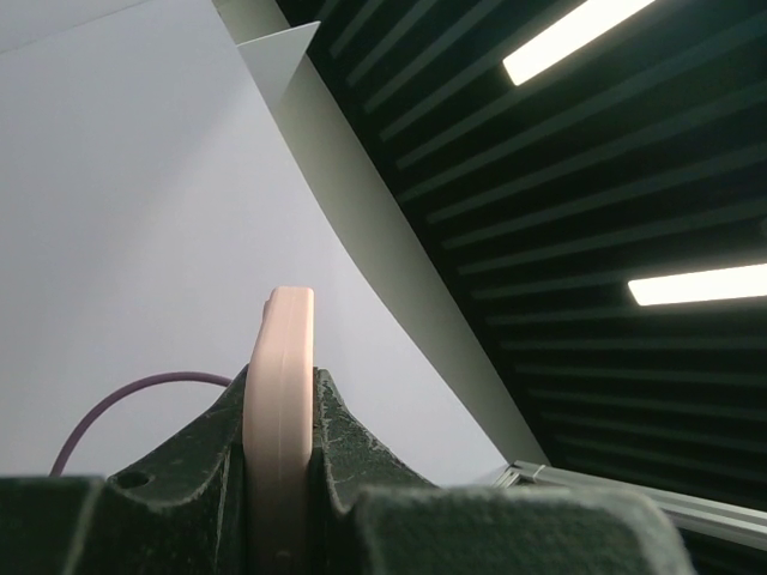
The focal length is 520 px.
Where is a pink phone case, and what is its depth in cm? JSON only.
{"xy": [279, 371], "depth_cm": 10.4}
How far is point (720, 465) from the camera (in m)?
2.15
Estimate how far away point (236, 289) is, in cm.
84.0
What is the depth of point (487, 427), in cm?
263.7
